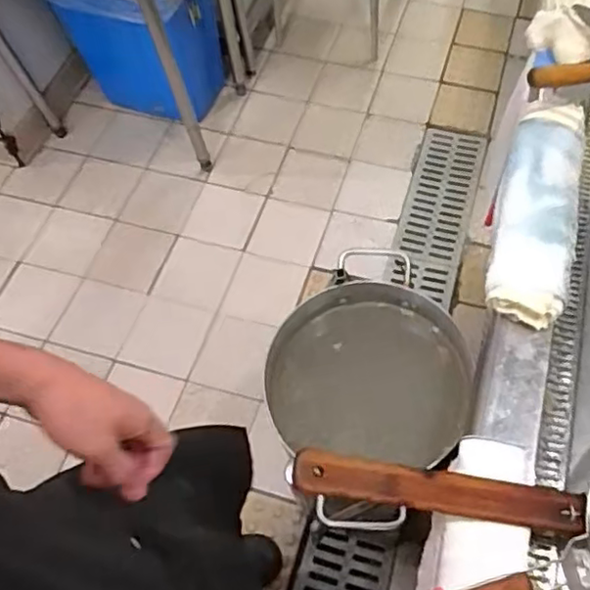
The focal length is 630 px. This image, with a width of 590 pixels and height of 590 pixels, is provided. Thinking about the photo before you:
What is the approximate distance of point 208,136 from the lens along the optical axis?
1.98m

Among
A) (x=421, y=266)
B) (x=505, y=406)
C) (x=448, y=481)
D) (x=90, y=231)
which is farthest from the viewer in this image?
(x=90, y=231)

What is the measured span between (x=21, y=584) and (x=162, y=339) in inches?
55.97

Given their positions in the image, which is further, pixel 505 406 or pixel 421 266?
pixel 421 266

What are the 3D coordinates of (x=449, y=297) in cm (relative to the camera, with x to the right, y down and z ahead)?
(41.8, 0.3, 166.1)

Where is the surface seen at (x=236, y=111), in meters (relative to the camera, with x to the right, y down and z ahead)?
(-0.184, -0.606, 2.051)

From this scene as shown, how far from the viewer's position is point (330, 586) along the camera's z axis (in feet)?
4.59

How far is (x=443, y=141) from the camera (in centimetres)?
191.7

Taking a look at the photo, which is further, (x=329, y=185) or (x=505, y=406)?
(x=329, y=185)

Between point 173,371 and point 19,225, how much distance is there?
70.6 cm

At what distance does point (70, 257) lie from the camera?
1865 millimetres

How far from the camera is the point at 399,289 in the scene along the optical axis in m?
1.00

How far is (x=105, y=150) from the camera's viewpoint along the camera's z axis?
2040mm

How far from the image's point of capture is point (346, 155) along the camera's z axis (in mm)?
1917

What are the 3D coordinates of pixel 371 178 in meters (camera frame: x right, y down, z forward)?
(0.237, -0.358, 1.882)

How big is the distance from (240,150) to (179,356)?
700mm

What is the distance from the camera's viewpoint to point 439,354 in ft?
3.23

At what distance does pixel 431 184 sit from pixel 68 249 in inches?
42.13

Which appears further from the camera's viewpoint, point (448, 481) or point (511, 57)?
point (511, 57)

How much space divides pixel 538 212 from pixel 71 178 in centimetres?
158.4

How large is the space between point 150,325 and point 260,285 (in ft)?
1.01

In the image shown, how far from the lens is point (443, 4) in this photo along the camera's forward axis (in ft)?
7.26

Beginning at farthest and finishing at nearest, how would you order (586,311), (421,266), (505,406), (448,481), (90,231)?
(90,231)
(421,266)
(586,311)
(505,406)
(448,481)
